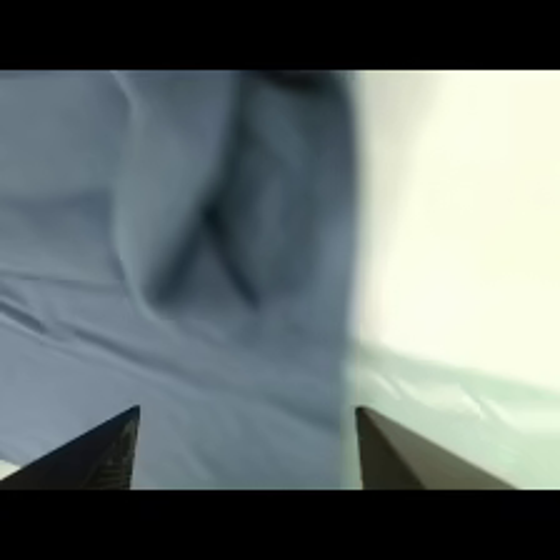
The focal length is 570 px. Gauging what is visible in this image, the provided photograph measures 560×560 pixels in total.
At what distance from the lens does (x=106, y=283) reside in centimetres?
29.5

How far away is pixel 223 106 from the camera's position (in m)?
0.203

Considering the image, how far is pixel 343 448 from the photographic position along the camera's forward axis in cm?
28.9

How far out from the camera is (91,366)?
1.145 ft

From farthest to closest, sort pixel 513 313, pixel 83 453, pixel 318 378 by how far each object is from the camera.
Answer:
pixel 318 378 > pixel 513 313 > pixel 83 453

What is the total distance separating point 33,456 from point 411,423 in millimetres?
325

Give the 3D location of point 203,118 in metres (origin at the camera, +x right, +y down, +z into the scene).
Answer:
(-0.014, -0.070, 0.209)

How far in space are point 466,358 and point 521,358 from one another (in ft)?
0.064

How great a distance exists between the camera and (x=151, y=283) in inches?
11.01

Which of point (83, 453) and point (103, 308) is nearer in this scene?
point (83, 453)

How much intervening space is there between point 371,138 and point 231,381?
15.3cm

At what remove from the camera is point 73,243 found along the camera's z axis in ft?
0.941

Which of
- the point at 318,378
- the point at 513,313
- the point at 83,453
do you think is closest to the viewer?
the point at 83,453

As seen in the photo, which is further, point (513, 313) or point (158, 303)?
point (158, 303)

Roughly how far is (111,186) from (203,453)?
178 mm

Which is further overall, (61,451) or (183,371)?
(183,371)

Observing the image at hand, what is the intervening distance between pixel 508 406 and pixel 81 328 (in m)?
0.225

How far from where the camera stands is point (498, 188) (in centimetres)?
17.8

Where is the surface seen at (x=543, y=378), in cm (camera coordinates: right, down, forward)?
(11.2, 2.5, 21.4)

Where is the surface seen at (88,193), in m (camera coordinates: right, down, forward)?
(-0.070, -0.053, 0.261)

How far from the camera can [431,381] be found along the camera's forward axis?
0.238 metres

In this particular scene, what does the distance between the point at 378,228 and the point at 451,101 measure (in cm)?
5.1

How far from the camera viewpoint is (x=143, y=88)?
0.212 m
